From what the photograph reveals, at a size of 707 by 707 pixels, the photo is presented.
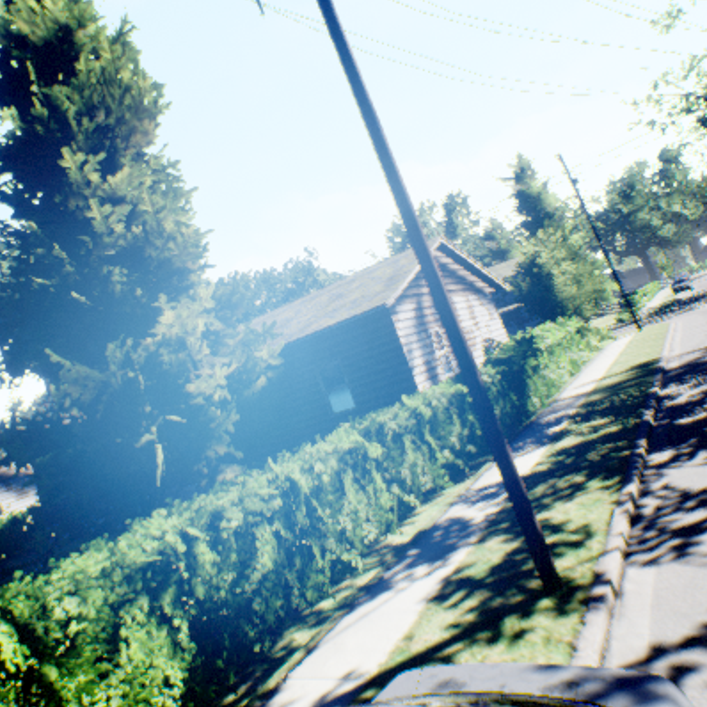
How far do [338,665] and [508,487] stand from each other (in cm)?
269

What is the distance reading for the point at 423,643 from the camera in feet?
21.8

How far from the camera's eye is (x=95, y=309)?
15200mm

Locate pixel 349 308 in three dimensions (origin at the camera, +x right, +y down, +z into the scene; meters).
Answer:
(-0.20, -1.48, 16.94)

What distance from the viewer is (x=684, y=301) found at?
5283 centimetres

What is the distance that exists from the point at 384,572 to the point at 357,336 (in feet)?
29.4

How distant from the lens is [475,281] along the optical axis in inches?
963

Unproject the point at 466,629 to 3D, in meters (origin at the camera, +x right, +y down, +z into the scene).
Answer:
(1.13, 2.81, 6.67)

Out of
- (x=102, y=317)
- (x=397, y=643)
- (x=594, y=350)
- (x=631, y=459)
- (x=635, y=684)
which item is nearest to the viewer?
(x=635, y=684)

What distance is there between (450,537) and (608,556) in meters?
2.90

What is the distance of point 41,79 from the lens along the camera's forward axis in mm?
15972

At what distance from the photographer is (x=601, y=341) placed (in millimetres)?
32929

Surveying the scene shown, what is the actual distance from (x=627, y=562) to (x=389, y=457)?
16.8 ft

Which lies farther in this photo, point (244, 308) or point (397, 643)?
point (244, 308)

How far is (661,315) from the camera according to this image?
44.4 m

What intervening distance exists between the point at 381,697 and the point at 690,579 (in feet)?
14.1

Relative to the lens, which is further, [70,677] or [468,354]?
[468,354]

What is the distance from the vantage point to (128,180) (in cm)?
1652

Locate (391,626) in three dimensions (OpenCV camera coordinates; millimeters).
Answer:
(385, 3097, 7324)

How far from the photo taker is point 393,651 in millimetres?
6702

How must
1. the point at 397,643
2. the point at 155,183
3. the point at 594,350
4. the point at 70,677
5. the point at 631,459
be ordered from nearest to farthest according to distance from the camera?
the point at 70,677 → the point at 397,643 → the point at 631,459 → the point at 155,183 → the point at 594,350

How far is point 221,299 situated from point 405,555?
9383 millimetres

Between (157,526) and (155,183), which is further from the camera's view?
(155,183)
